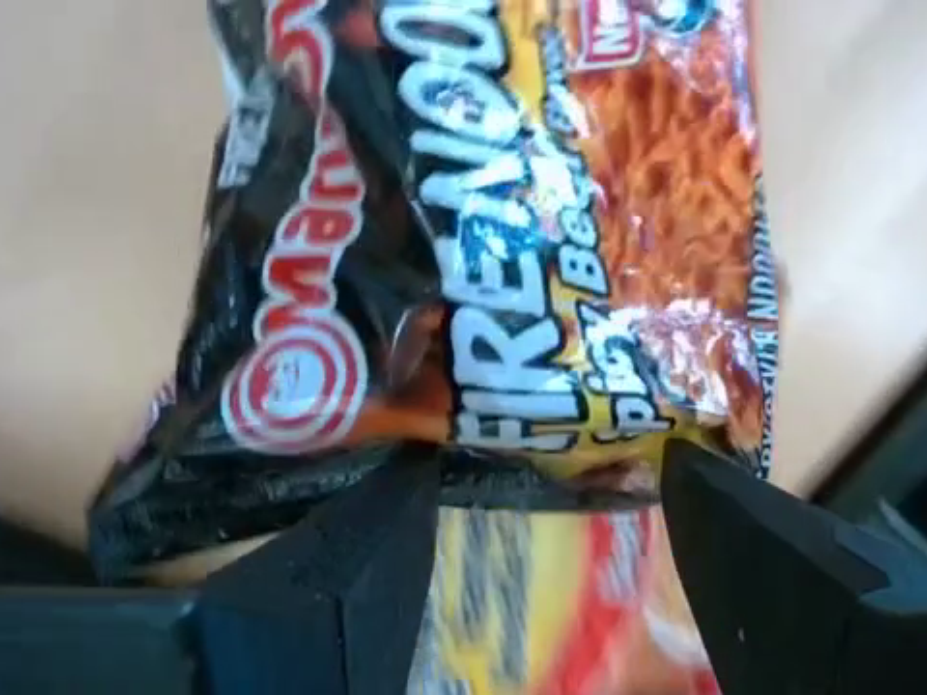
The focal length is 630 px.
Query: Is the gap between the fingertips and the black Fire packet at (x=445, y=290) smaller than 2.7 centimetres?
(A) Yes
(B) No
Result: B
